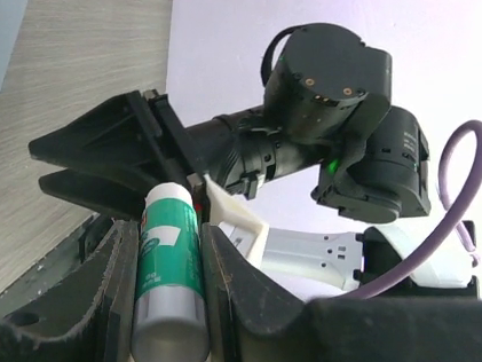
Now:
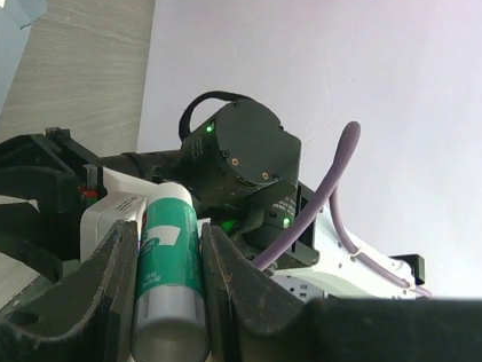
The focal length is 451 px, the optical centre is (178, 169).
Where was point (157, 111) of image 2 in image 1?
[183, 69]
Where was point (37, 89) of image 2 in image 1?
[46, 46]
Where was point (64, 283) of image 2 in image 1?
on the gripper
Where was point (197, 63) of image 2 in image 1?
[223, 15]
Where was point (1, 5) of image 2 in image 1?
out of view
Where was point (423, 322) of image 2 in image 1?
on the gripper
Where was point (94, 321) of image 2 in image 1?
on the gripper
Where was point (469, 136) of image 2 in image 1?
out of view
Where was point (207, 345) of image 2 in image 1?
on the gripper
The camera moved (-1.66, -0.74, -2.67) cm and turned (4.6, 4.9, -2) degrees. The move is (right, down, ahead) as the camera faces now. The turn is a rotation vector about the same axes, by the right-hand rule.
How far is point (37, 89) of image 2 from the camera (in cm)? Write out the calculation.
In image 1: (46, 46)
Lens distortion: small
Corrected for the turn = (46, 46) rotated by (-4.6, -4.9, 2) degrees = (10, 76)
Shift in x = 10 − 37 = -27 px
Pixels from centre = 10 − 178 = -168 px
Depth = (focal length × move right − pixels from centre × move ahead) / shift = (451 × (-1.66) − (-168) × (-2.67)) / (-27) = (-748.66 − 448.56) / (-27) = -1197.22 / (-27) = 44.3 cm
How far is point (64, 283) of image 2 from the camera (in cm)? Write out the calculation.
In image 1: it moves with the camera, so can't triangulate
Depth ≈ 8.8 cm
